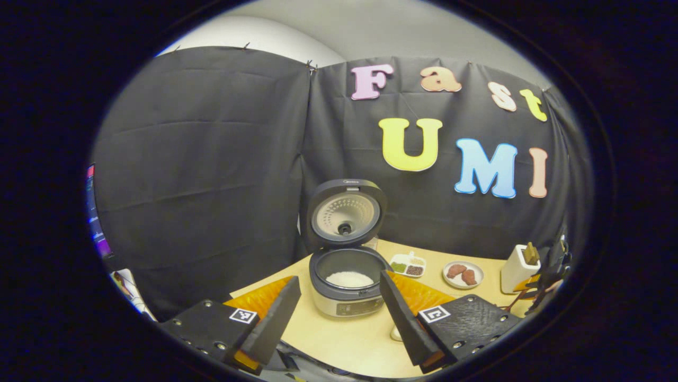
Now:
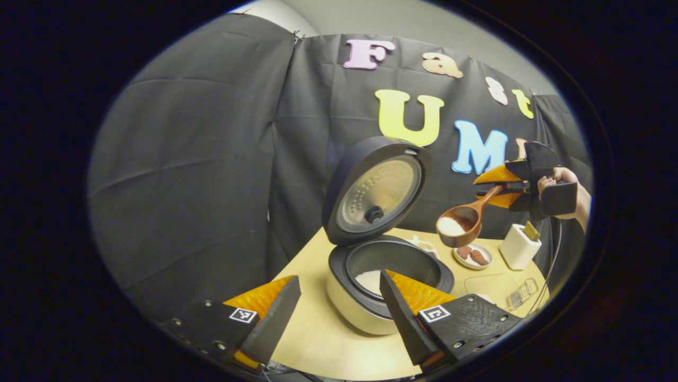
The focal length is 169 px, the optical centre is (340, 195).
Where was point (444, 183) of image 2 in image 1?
[447, 204]
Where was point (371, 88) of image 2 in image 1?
[376, 118]
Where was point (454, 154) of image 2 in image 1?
[456, 175]
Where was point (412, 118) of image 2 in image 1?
[413, 143]
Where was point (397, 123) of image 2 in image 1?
[398, 151]
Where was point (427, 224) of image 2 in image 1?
[430, 242]
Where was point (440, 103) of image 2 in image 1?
[439, 124]
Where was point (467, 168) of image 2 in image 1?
[471, 189]
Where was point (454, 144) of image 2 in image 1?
[457, 165]
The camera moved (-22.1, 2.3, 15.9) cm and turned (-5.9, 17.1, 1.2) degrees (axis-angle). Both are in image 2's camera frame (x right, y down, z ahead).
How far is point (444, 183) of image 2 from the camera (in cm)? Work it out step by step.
In image 1: (447, 204)
Lens distortion: too large to triangulate
Depth ≈ 75.4 cm
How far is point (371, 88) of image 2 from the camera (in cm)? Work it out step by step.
In image 1: (376, 118)
Lens distortion: too large to triangulate
Depth ≈ 69.2 cm
